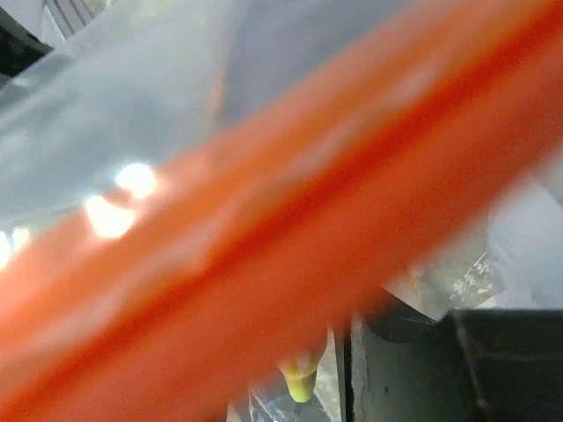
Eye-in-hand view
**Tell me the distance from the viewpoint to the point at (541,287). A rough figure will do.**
16 cm.

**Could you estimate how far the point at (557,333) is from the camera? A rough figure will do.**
3 cm.

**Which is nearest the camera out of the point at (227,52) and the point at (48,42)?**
The point at (227,52).

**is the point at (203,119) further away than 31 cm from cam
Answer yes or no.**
No.

